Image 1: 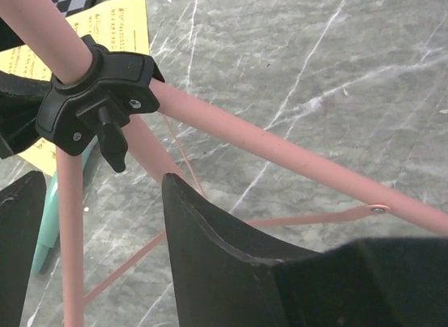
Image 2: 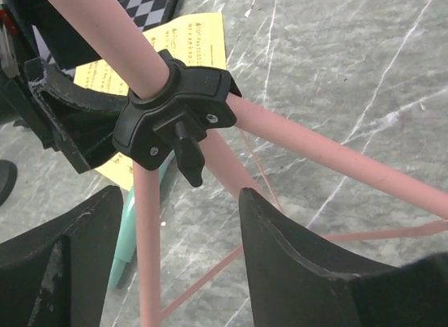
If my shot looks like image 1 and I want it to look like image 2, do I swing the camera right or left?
Left.

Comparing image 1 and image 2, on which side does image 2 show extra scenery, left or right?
Left.

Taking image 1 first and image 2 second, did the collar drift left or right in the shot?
Right.

